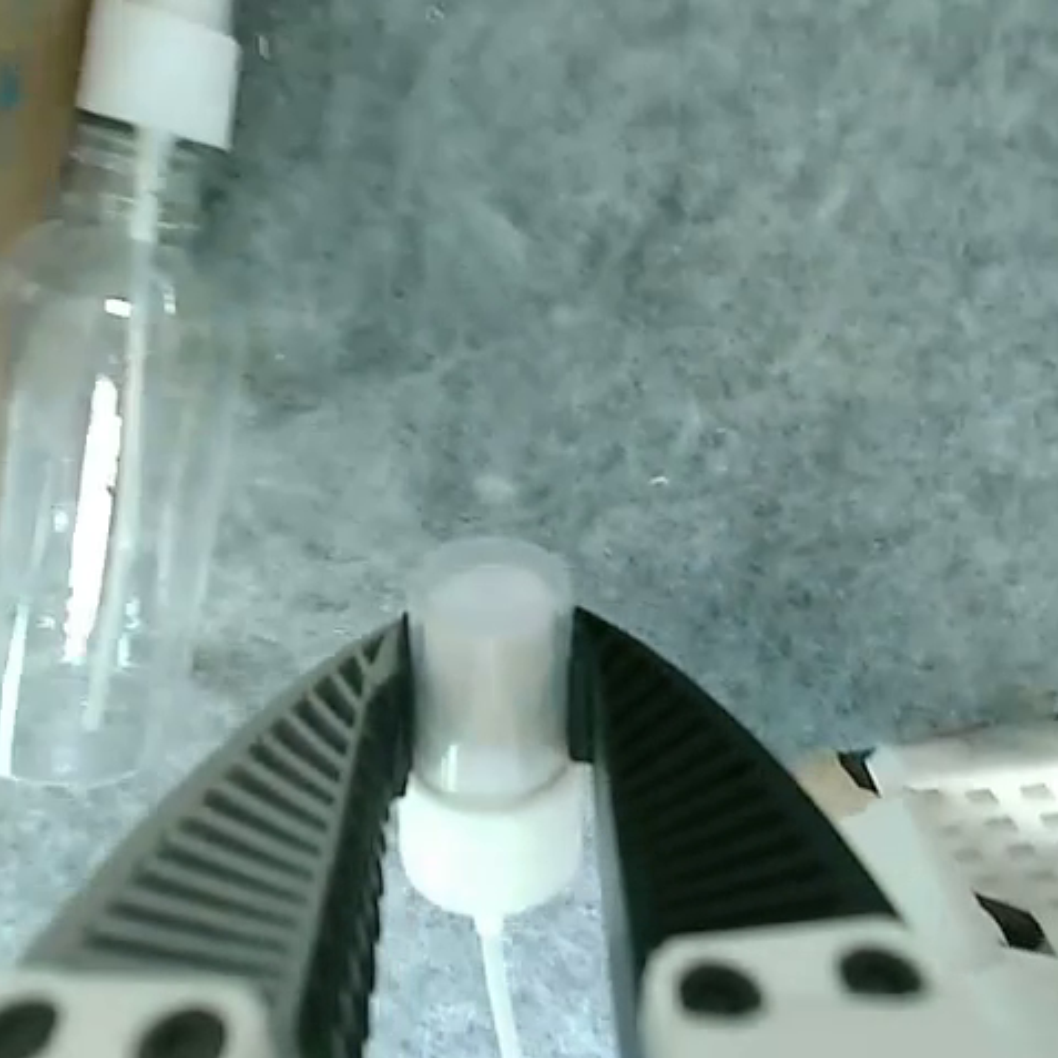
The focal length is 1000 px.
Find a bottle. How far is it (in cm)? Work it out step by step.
Pixel: (92, 460)
Edge pixels: (12, 380), (233, 400)
Span in pixels = √((233 − 12)² + (400 − 380)²) = 222 px
True span ≈ 4.2 cm
Depth = focal length × true span ÷ span in pixels = 1000 × 4.2 ÷ 222 = 18.9 cm
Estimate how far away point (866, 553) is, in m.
0.20
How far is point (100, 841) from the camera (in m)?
0.25
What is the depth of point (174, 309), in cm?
18.3
